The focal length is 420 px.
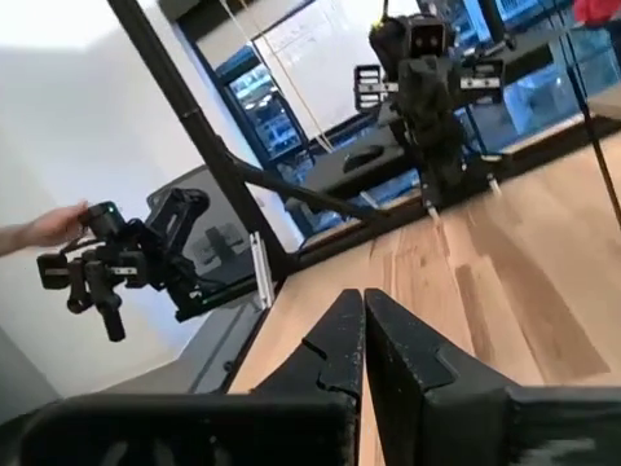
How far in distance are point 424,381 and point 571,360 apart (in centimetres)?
31.8

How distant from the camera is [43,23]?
8.329 ft

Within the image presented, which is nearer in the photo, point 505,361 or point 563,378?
point 563,378

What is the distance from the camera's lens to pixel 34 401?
3490mm

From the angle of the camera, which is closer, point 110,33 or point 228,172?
point 228,172

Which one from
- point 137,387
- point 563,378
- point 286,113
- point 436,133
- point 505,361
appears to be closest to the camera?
point 563,378

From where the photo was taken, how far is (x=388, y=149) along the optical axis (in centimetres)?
108.9

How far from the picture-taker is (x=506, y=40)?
0.999m

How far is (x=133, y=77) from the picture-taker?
2675 millimetres

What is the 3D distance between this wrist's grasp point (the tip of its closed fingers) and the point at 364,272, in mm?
559

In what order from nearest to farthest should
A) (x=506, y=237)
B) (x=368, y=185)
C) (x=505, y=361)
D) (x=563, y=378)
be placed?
1. (x=563, y=378)
2. (x=505, y=361)
3. (x=506, y=237)
4. (x=368, y=185)

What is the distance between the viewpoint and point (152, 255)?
2.817 ft

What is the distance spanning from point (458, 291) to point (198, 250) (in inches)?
94.30

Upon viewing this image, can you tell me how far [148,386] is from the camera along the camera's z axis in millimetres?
3069

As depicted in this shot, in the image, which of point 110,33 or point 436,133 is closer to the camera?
point 436,133

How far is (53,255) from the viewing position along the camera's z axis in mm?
756

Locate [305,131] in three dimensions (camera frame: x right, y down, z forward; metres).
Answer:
(-0.033, -0.846, 3.503)

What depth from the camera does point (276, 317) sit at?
0.677 meters

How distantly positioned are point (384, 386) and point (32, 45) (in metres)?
3.215

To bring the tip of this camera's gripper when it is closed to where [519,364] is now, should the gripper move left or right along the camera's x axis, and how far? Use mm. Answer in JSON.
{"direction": "right", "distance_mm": 156}

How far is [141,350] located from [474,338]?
323.9 centimetres

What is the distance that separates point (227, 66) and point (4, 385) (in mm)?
3169

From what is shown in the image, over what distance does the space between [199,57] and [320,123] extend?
3.839 feet

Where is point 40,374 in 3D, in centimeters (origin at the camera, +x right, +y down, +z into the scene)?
(-221.4, 116.4, 347.6)

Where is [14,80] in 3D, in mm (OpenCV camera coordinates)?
(-1813, -933, 2608)

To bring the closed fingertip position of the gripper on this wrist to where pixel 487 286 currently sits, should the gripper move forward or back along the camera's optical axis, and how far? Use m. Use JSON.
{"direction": "forward", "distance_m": 0.344}

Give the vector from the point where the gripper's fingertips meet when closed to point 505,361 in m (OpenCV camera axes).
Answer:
(0.149, 0.088, 0.235)
